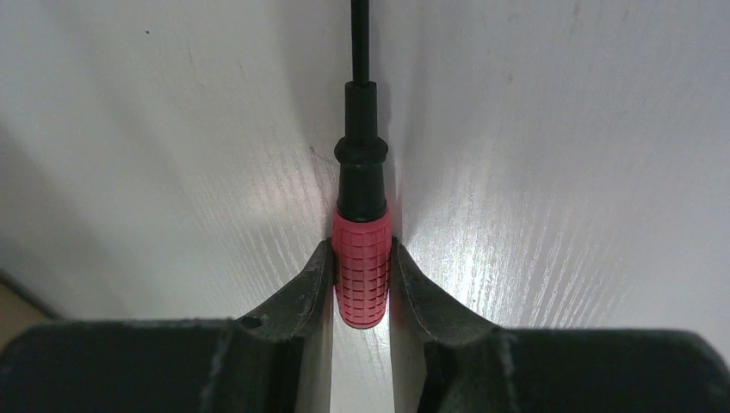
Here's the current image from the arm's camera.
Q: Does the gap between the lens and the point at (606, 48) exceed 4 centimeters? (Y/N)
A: Y
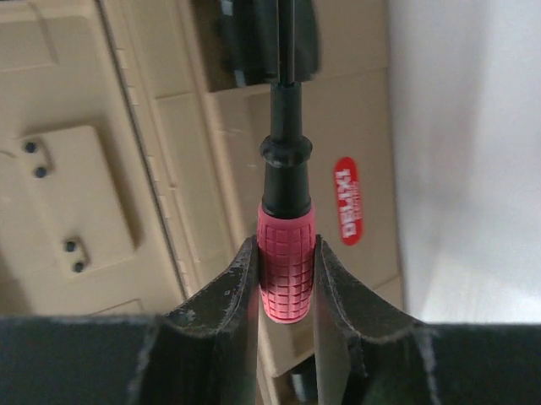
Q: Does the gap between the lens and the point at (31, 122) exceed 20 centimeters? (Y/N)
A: Y
